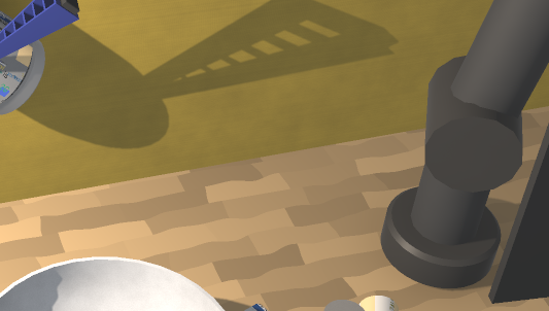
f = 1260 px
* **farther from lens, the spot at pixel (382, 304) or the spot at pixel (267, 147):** the spot at pixel (267, 147)
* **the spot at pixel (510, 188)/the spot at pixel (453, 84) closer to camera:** the spot at pixel (453, 84)
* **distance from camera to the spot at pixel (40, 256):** 104.8 centimeters
